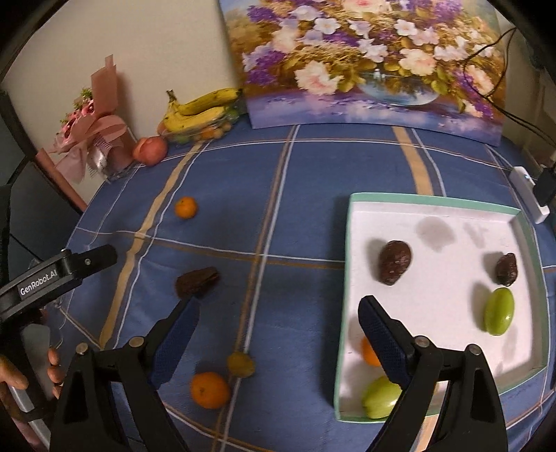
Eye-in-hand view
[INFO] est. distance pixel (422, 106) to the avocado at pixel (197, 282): 18.9 in
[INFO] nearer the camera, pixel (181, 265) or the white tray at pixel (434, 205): The white tray at pixel (434, 205)
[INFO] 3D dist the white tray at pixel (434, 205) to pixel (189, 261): 12.8 in
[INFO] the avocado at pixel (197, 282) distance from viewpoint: 8.7 in
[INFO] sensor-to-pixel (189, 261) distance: 10.5 in
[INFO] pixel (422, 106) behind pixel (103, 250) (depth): 5.8 in
